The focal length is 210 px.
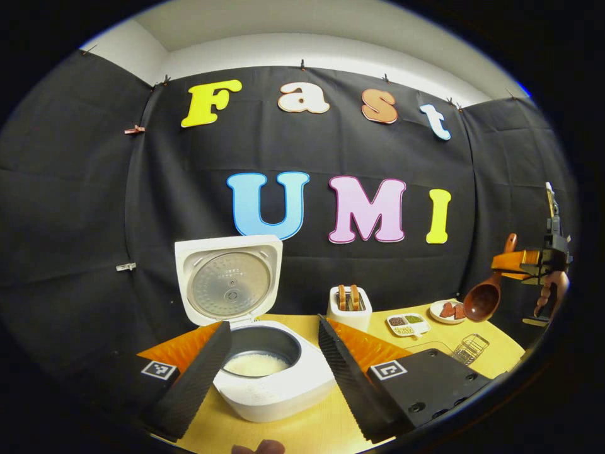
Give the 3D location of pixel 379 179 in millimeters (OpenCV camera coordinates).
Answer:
(340, -231, 810)

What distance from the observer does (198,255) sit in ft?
1.123

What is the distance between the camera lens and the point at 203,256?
35.0cm

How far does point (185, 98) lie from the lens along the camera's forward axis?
27.35 inches

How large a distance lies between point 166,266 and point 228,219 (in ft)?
1.283

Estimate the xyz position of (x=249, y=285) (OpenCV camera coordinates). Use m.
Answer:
(-0.120, 0.157, 0.441)

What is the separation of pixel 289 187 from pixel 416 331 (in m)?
0.786

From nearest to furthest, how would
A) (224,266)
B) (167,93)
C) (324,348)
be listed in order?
(324,348)
(224,266)
(167,93)

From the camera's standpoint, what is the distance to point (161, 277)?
0.732 meters

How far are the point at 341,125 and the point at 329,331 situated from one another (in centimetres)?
90.8

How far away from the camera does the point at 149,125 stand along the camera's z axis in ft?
2.223

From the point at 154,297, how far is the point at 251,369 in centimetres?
68.3

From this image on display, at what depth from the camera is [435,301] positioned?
2.866 feet

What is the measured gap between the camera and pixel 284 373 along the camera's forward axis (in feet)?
0.894

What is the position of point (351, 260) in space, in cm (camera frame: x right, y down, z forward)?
(20.8, 15.5, 81.9)

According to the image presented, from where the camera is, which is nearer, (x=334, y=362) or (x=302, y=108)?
(x=334, y=362)

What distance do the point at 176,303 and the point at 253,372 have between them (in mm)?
625

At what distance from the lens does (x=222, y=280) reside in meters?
0.394

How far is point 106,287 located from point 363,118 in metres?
1.422

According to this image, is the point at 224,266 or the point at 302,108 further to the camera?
the point at 302,108

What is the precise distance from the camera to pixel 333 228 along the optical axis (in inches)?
31.81

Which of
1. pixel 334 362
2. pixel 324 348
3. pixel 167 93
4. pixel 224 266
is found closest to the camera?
pixel 334 362

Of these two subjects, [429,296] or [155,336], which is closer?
[155,336]
